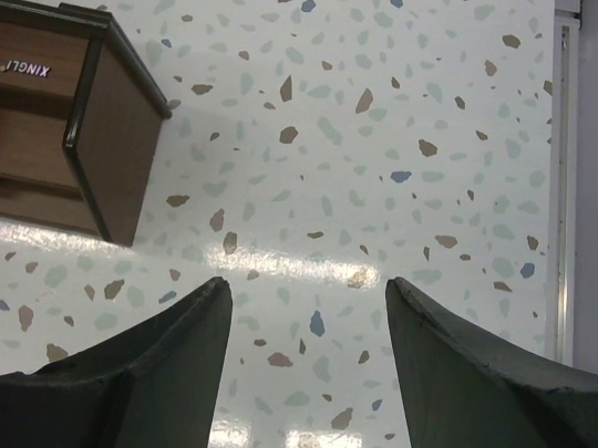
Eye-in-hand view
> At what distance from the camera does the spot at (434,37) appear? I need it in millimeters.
431 mm
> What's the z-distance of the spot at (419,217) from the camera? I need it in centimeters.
39.8 cm
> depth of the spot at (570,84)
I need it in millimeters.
450 mm
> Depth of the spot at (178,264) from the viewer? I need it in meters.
0.379 m
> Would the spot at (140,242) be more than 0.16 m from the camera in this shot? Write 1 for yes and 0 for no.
1
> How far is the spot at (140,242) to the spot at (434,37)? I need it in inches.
13.5 in
